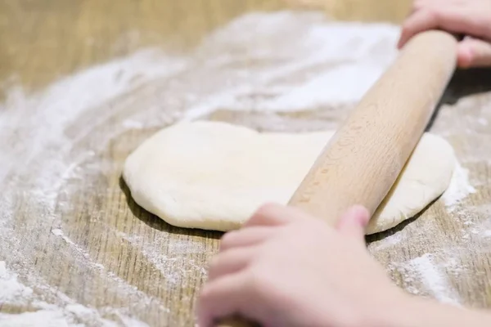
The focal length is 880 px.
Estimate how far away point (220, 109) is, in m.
0.692
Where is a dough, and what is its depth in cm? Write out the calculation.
Position in the image: (259, 175)
Endpoints: (123, 172), (450, 177)
Apparent size = sqrt((450 - 123)^2 + (177 - 172)^2) = 327 px
Physical size ≈ 22.0 cm
Distance from the camera = focal length * physical size / apparent size = 880 * 22.0 / 327 = 59.2 cm
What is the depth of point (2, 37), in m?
0.782
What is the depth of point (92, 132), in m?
0.668
